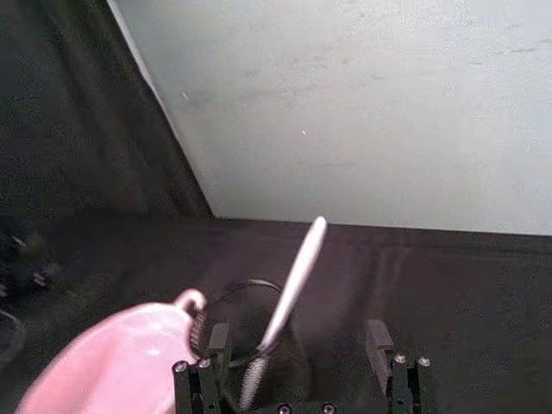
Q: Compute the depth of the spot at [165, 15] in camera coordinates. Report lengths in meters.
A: 0.781 meters
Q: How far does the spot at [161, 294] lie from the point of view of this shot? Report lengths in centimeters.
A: 53.9 centimeters
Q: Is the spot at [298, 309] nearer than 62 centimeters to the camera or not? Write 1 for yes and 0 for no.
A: 1
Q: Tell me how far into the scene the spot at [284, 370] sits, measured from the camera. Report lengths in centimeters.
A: 28.4 centimeters
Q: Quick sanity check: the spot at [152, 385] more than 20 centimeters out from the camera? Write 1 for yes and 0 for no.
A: 1
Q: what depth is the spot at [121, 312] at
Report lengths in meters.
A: 0.536 meters
